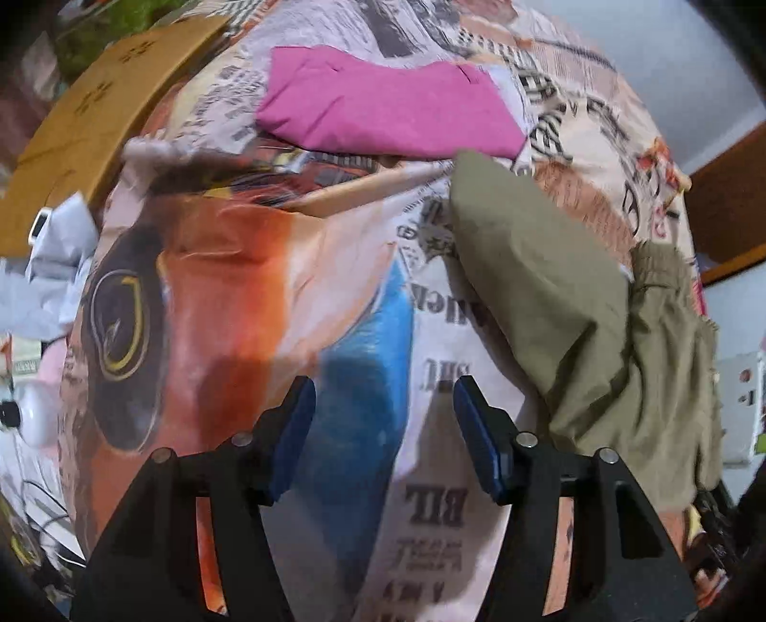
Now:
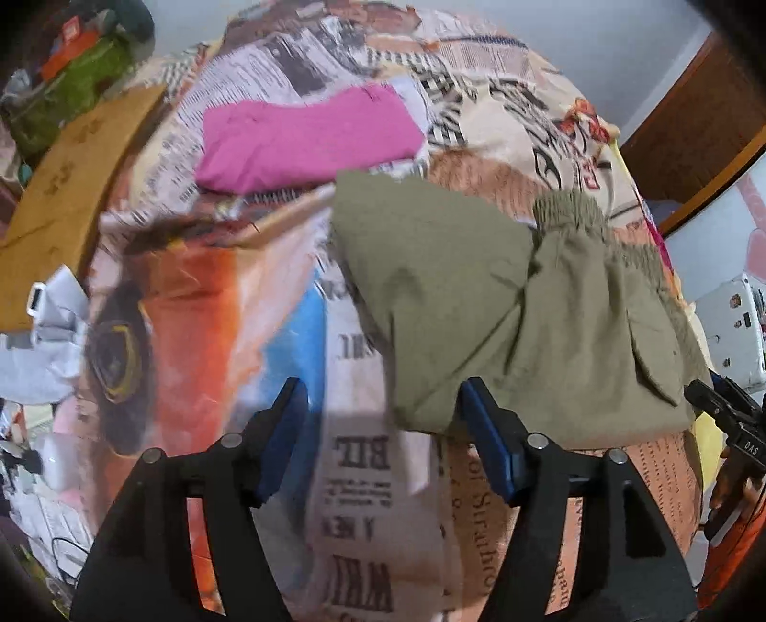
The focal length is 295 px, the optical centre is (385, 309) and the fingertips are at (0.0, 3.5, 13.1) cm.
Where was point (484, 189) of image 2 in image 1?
[577, 213]
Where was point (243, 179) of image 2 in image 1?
[314, 131]
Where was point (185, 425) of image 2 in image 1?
[204, 424]
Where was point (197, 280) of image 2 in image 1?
[237, 241]
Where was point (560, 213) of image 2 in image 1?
[662, 272]
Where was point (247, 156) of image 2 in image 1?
[320, 107]
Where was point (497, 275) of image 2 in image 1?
[606, 324]
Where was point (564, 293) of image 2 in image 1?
[661, 361]
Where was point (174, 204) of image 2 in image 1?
[224, 141]
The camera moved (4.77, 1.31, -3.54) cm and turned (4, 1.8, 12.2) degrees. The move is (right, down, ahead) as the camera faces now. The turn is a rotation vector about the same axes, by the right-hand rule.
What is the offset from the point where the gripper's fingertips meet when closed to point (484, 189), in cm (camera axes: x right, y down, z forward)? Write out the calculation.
Same point in image 1: (577, 213)
Lens distortion: too large to triangulate
Depth ≈ 25.8 cm
Right of the camera ≈ 9.6 cm
Down from the camera ≈ -11.6 cm
From the fingertips = (right, down, depth) − fingertips = (9.6, -11.6, 25.8) − (0.0, 3.5, 13.1) = (9.6, -15.1, 12.7) cm
Between the fingers? no
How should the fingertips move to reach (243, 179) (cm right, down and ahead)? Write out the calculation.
Same point in image 1: (314, 131)
Lens distortion: too large to triangulate
Depth ≈ 24.6 cm
Right of the camera ≈ -14.0 cm
Down from the camera ≈ -12.9 cm
From the fingertips = (right, down, depth) − fingertips = (-14.0, -12.9, 24.6) − (0.0, 3.5, 13.1) = (-14.0, -16.4, 11.5) cm
Between the fingers? no
